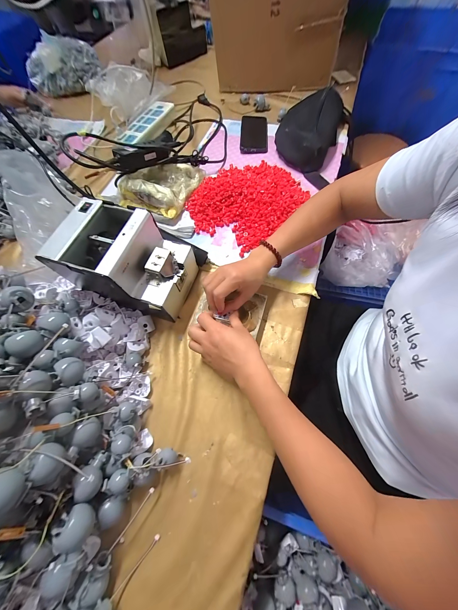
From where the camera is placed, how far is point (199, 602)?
0.832ft

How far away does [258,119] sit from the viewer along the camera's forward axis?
72.7 centimetres

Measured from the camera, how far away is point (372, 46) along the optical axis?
1006 millimetres

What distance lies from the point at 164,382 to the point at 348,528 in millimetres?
285

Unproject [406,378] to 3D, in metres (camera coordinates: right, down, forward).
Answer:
(0.176, 0.074, 0.211)

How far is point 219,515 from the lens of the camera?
0.284 metres

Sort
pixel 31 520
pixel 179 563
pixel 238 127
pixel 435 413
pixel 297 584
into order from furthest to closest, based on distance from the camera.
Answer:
pixel 238 127
pixel 297 584
pixel 179 563
pixel 31 520
pixel 435 413

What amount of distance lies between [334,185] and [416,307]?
25.8 centimetres

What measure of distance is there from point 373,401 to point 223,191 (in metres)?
0.511

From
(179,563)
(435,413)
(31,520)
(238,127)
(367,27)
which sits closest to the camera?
(435,413)

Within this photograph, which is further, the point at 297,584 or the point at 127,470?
the point at 297,584

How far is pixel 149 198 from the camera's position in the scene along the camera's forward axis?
48.7 cm

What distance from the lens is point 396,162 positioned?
267 millimetres

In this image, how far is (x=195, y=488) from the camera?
0.974 ft

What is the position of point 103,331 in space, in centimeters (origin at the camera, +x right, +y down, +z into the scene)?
(-20.8, 4.4, 35.1)

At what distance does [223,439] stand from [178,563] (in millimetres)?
147

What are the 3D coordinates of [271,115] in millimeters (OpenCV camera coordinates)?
(153, -678, 756)

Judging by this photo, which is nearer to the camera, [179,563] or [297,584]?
[179,563]

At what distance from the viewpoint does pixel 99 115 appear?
3.159 feet

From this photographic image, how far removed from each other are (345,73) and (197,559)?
1.429m

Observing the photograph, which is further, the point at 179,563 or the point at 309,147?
the point at 309,147

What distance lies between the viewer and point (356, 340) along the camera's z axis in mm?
392

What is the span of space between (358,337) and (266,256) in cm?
22.9
